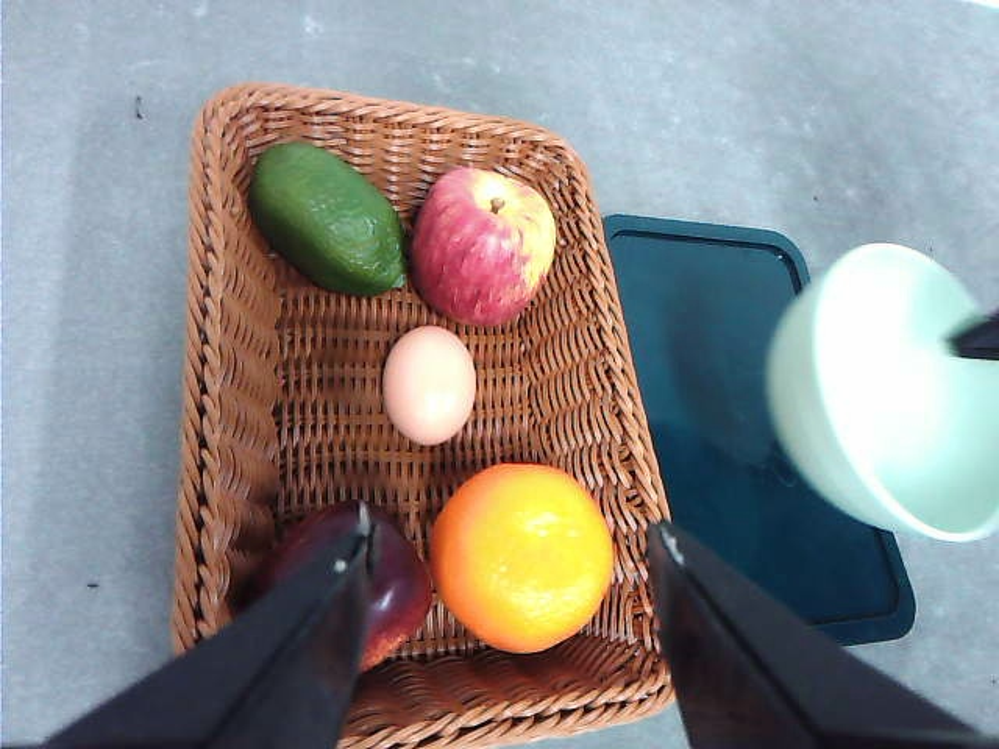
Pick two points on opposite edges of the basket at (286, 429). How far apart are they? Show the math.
Actual size ≈ 19.9 cm
Opposite edges: (182, 410), (649, 430)
Apparent size = sqrt((649 - 182)^2 + (430 - 410)^2) = 467 px
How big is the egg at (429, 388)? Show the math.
Actual size ≈ 5.8 cm
Opposite edges: (429, 326), (429, 445)
Apparent size = 445 - 326 = 119 px
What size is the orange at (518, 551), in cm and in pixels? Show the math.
Actual size ≈ 7.4 cm
Opposite edges: (458, 491), (587, 620)
Apparent size = sqrt((587 - 458)^2 + (620 - 491)^2) = 182 px
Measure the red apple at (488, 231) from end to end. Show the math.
Actual size ≈ 7.5 cm
Opposite edges: (447, 314), (514, 180)
Apparent size = sqrt((514 - 447)^2 + (314 - 180)^2) = 150 px
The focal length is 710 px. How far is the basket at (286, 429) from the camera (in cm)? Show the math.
Distance from the camera = focal length * actual size / apparent size = 710 * 19.9 / 467 = 30.3 cm
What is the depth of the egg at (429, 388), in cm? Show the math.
Distance from the camera = focal length * actual size / apparent size = 710 * 5.8 / 119 = 34.6 cm
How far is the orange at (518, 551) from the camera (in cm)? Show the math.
Distance from the camera = focal length * actual size / apparent size = 710 * 7.4 / 182 = 28.9 cm
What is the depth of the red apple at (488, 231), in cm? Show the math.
Distance from the camera = focal length * actual size / apparent size = 710 * 7.5 / 150 = 35.5 cm
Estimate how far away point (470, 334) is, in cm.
38.4
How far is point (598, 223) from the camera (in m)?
0.379
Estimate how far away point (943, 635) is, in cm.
41.7
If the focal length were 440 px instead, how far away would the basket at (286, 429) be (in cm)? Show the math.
Distance from the camera = focal length * actual size / apparent size = 440 * 19.9 / 467 = 18.7 cm
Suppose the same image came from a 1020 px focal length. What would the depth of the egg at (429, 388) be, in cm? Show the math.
Distance from the camera = focal length * actual size / apparent size = 1020 * 5.8 / 119 = 49.7 cm
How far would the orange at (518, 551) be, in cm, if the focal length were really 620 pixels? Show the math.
Distance from the camera = focal length * actual size / apparent size = 620 * 7.4 / 182 = 25.2 cm
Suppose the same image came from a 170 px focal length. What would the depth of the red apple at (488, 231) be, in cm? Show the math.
Distance from the camera = focal length * actual size / apparent size = 170 * 7.5 / 150 = 8.5 cm
